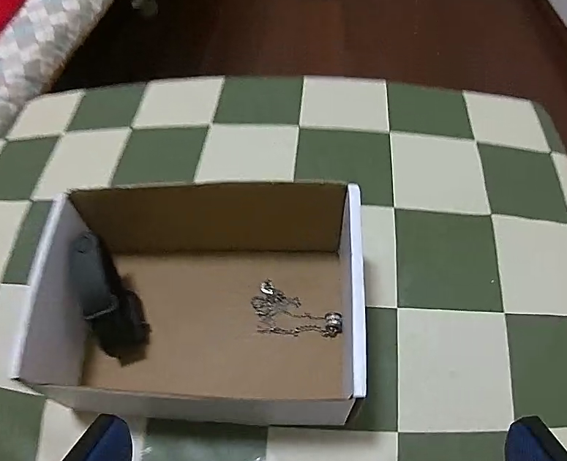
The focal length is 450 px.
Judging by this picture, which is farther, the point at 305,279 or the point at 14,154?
the point at 14,154

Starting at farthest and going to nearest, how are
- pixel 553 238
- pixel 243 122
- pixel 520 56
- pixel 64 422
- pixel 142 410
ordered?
pixel 520 56
pixel 243 122
pixel 553 238
pixel 64 422
pixel 142 410

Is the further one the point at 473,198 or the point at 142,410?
the point at 473,198

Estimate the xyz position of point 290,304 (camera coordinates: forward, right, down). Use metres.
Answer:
(0.281, 0.004, 0.046)

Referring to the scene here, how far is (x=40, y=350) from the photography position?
0.21 m

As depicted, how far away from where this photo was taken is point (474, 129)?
36.5cm

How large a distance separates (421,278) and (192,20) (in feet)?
4.19

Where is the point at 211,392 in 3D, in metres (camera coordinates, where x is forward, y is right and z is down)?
(0.252, -0.043, 0.094)

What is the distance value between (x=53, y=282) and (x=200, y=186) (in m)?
0.10

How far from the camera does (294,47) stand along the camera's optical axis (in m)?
1.17

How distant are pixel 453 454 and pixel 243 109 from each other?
31.4cm

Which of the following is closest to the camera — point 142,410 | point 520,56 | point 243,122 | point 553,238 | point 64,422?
point 142,410

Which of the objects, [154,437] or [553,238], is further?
[553,238]

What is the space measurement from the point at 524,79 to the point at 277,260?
3.797ft

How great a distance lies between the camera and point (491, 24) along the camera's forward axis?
1273mm

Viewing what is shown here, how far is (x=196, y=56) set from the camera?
1.17 m

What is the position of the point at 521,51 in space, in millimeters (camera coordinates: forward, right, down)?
(1192, 720, -584)

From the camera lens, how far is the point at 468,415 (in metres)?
0.24

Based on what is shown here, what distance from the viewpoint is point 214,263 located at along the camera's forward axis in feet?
0.98

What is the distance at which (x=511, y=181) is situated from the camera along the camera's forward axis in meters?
0.33

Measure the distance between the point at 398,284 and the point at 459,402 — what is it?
0.09 metres

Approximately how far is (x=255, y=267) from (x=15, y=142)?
11.61 inches

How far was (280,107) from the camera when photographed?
384mm
